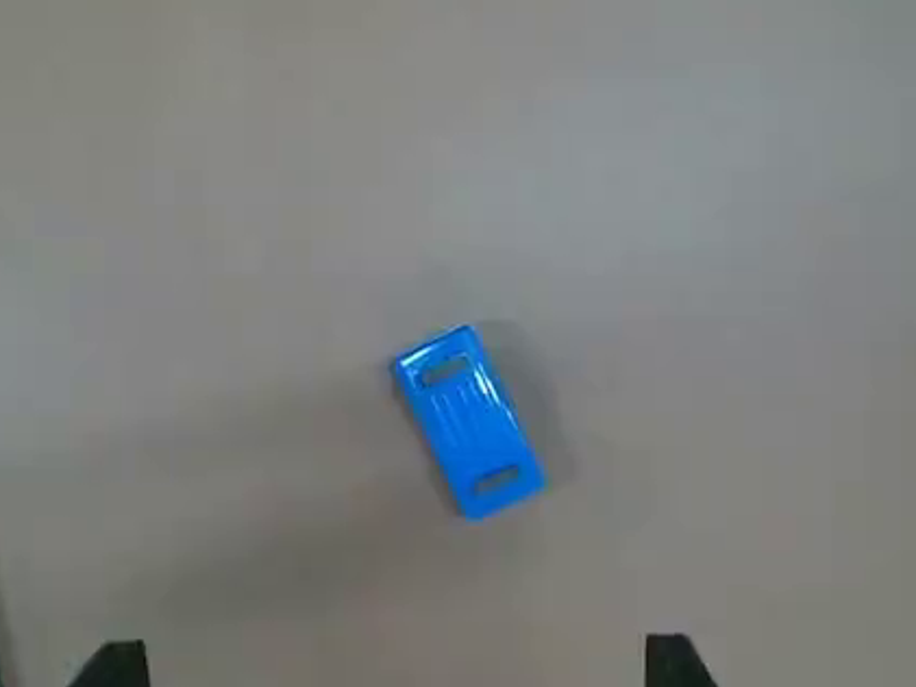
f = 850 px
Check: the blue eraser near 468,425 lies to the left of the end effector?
No.
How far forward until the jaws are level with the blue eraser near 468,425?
33.4 cm.
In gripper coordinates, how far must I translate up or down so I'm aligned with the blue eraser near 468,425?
Down: 2.9 cm.
